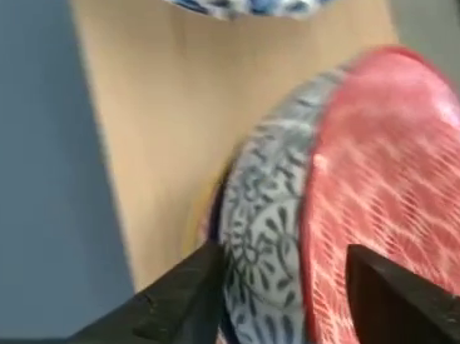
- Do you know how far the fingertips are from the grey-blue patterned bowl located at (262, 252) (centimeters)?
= 1.3
